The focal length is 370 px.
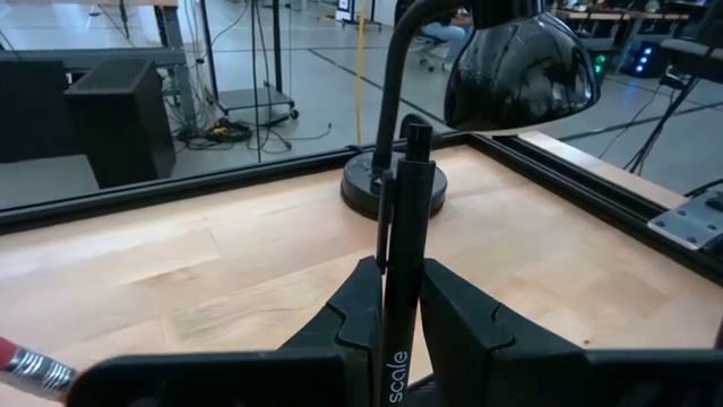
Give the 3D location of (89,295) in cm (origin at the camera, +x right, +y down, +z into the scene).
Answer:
(-21.5, 7.3, 28.8)

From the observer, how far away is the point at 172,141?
7.289 feet

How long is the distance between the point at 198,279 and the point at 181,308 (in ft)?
0.103

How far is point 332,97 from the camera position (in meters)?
3.453

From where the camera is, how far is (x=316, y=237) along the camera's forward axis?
373 mm

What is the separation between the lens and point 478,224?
16.35 inches

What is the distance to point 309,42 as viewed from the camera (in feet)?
17.016

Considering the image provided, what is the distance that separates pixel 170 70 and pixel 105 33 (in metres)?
1.104

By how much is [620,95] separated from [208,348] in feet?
17.531

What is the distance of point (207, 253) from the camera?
1.115ft

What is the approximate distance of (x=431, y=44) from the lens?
179.35 inches

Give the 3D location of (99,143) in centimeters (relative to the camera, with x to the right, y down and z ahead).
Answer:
(-111.8, -25.8, 156.0)

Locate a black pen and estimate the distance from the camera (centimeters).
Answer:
(403, 260), 10.0 centimeters

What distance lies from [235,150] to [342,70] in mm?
2307

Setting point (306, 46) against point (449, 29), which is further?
point (306, 46)

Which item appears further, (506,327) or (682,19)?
(682,19)

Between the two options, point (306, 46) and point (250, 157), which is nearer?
point (250, 157)

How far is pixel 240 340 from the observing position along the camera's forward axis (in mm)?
266
